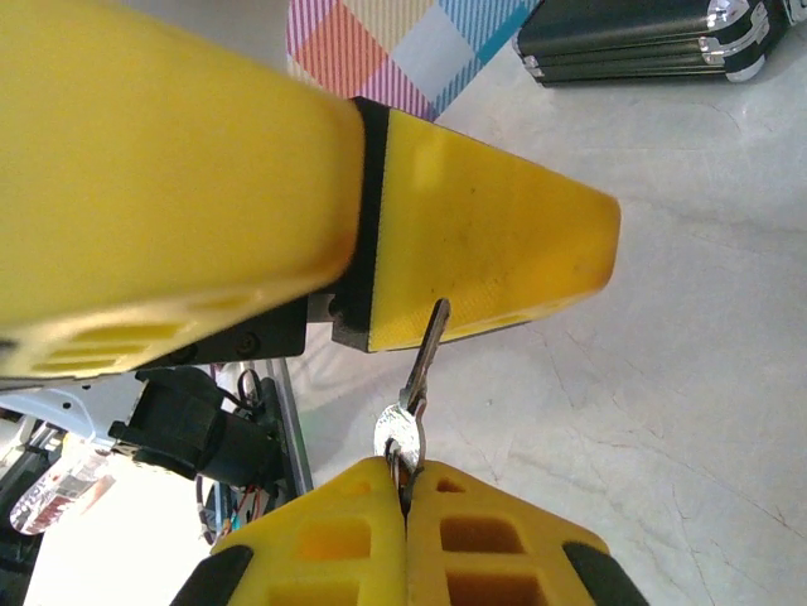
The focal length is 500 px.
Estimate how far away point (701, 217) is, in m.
0.309
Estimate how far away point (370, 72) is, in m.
0.645
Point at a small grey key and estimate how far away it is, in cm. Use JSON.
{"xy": [399, 423], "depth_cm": 9.0}
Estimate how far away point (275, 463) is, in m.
0.472
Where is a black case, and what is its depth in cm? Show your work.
Position in the image: (570, 41)
Edge pixels: (515, 42), (777, 42)
Span in pixels = 777 - 515 = 262 px
True span: about 20.0 cm
Depth = focal length * true span / span in pixels = 500 * 20.0 / 262 = 38.2 cm
